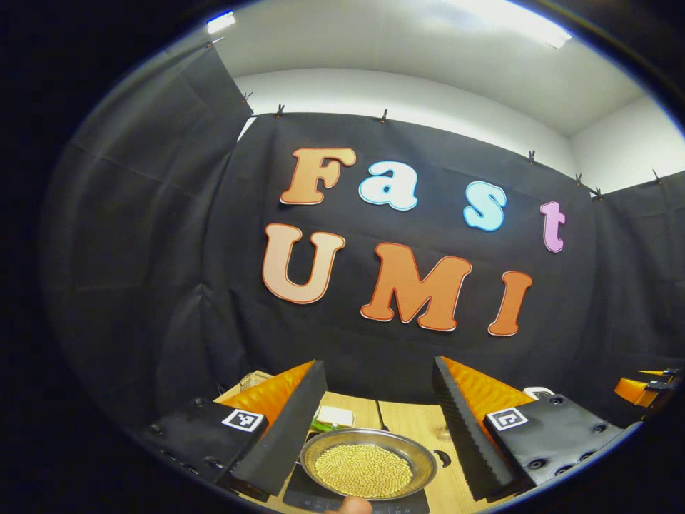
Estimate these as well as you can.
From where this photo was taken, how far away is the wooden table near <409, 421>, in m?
~0.650 meters
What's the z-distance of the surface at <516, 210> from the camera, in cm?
~80.3 centimeters
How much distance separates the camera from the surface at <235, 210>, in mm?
~1039 millimeters
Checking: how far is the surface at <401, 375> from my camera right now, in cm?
~88.8 centimeters
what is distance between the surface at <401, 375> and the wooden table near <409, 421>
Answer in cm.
~27.0 centimeters
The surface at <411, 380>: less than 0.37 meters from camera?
no
